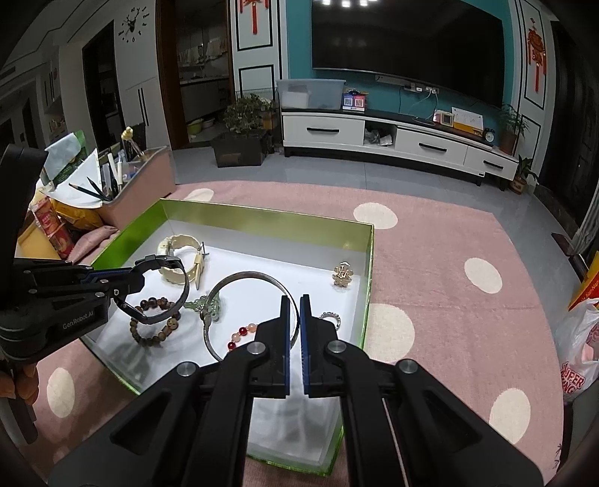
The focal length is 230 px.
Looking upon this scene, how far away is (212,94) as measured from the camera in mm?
2780

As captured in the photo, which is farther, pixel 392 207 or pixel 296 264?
pixel 392 207

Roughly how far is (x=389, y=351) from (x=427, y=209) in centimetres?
27.4

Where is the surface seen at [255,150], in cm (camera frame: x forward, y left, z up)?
(156.6, 29.3, 67.7)

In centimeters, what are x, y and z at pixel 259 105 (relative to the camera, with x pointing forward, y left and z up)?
(158.9, 29.5, 110.1)

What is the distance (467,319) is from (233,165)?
1752 mm

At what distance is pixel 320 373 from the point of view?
0.069 m

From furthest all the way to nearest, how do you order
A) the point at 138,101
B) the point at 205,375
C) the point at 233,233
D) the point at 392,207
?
the point at 138,101 > the point at 392,207 > the point at 233,233 > the point at 205,375

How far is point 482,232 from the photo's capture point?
310 millimetres

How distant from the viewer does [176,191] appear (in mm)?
447

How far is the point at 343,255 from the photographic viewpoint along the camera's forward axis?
24.3 cm

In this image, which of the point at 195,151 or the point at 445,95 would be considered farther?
the point at 195,151

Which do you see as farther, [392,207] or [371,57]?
[371,57]

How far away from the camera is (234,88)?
167.3 centimetres

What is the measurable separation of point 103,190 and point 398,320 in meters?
0.534

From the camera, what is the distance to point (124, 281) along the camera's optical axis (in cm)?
14.8

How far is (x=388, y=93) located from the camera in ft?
4.814

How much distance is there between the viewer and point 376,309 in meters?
0.223

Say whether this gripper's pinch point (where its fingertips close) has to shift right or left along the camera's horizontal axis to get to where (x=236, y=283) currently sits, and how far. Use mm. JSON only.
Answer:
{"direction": "left", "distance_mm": 69}

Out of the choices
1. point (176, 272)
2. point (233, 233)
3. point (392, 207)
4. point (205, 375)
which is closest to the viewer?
point (205, 375)

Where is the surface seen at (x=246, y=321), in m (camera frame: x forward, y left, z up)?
(0.218, 0.050, -0.078)

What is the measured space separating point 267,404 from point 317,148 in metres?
1.729

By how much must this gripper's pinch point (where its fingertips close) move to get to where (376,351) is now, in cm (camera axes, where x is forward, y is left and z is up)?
(5.8, -7.3, -6.4)

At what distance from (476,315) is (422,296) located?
0.255ft

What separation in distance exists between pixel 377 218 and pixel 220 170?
154.8 centimetres

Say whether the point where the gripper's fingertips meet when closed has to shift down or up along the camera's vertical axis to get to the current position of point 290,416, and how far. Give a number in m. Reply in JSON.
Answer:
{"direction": "down", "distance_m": 0.101}

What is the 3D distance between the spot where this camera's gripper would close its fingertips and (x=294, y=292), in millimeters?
115
